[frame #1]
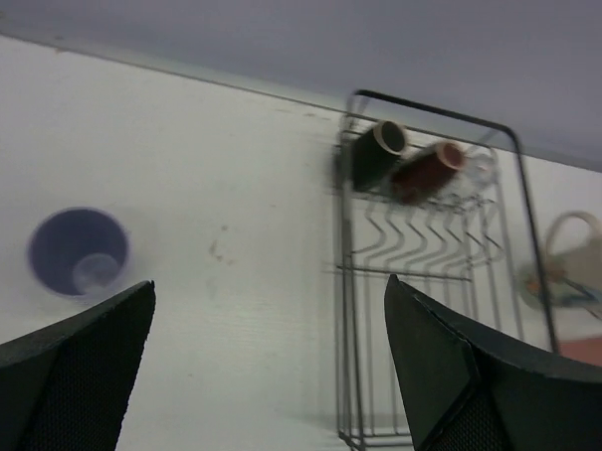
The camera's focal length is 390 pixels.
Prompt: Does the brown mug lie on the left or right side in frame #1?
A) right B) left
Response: A

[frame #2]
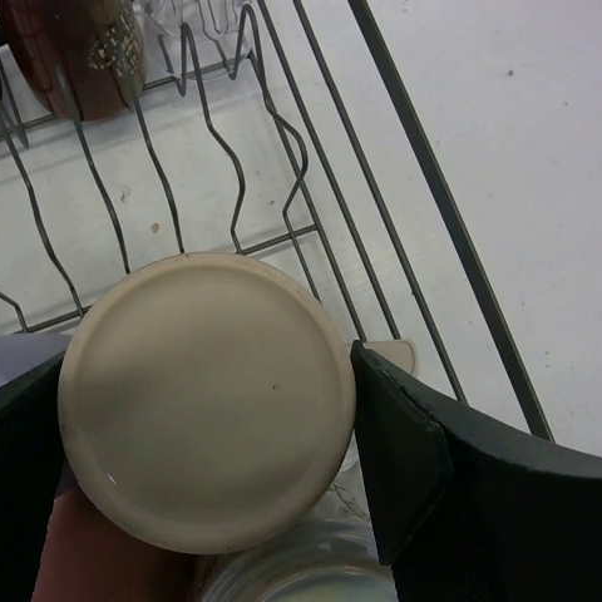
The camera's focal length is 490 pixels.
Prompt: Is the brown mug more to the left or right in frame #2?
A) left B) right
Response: A

